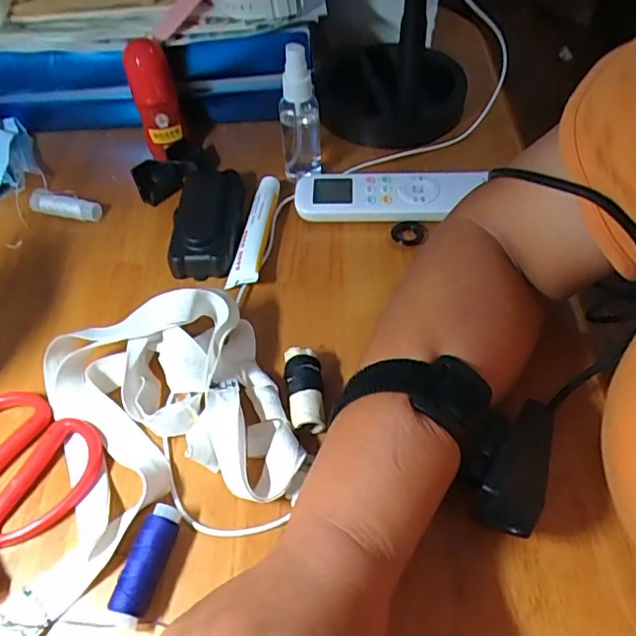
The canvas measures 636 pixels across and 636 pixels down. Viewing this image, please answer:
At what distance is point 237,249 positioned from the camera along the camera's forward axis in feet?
1.390

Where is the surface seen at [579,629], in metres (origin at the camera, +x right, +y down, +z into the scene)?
(0.128, 0.152, 0.269)

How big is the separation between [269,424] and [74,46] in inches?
13.95

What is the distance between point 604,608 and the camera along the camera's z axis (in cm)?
27.4

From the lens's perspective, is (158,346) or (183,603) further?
(158,346)

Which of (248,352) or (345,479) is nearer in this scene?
(345,479)

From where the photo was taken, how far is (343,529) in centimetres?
24.5

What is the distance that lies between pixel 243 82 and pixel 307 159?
92mm

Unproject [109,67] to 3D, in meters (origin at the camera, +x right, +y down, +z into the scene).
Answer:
(-0.175, -0.211, 0.463)

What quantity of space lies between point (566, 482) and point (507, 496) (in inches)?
2.33

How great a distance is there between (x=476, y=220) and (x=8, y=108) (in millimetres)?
423

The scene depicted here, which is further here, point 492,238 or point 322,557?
point 492,238

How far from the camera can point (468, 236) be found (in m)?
0.331

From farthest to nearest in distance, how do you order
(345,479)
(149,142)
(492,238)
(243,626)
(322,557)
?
(149,142) → (492,238) → (345,479) → (322,557) → (243,626)

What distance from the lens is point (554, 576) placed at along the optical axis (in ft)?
0.934

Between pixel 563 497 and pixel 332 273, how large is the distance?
0.706 feet

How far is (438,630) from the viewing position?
10.73 inches

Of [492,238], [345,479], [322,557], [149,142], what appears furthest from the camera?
[149,142]

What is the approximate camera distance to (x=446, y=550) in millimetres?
288

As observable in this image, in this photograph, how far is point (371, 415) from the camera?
27.6 cm

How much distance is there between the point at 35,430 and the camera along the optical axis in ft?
1.109

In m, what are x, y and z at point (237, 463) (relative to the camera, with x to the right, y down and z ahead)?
(-0.045, 0.082, 0.309)
